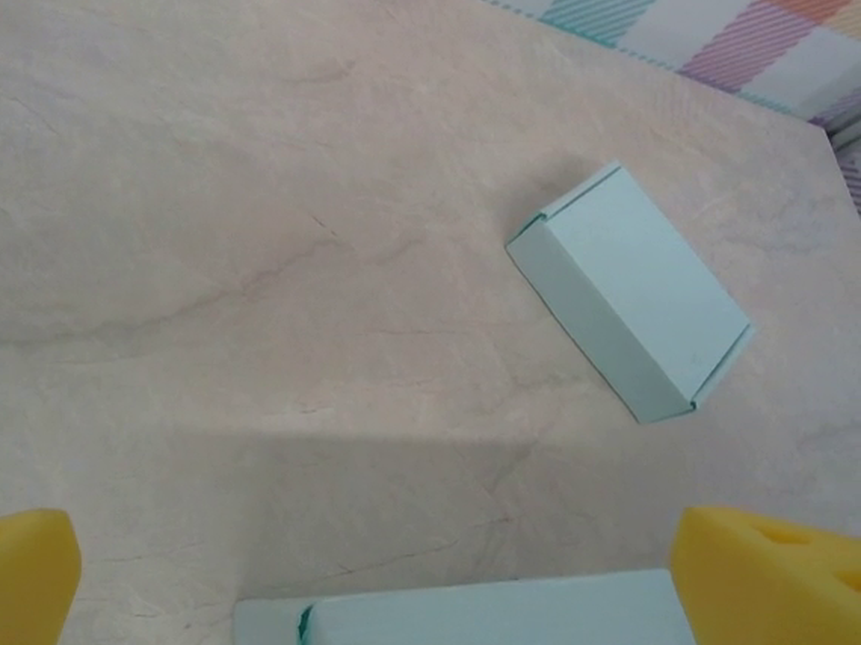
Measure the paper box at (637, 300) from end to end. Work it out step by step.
Actual span ~ 15.2 cm
Endpoints: (557, 200), (709, 390)
Span in pixels = sqrt((709 - 557)**2 + (390 - 200)**2) = 243 px
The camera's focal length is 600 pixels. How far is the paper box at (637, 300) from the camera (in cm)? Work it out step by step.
Depth = focal length * actual span / span in pixels = 600 * 15.2 / 243 = 37.5 cm
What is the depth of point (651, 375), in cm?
36.5
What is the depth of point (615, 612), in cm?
20.6
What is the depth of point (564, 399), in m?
0.374
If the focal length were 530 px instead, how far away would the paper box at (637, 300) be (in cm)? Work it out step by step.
Depth = focal length * actual span / span in pixels = 530 * 15.2 / 243 = 33.2 cm
